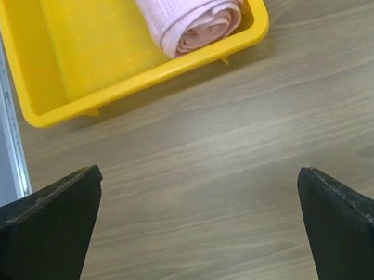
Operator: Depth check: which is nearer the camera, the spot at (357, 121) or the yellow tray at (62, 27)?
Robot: The spot at (357, 121).
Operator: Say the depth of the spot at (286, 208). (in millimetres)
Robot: About 344 mm.
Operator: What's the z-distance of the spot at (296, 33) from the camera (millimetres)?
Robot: About 343 mm.
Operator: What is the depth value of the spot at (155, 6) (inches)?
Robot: About 12.0 in.
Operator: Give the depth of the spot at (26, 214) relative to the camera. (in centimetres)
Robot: About 9.7 cm.
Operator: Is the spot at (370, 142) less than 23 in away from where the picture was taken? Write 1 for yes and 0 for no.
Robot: 1
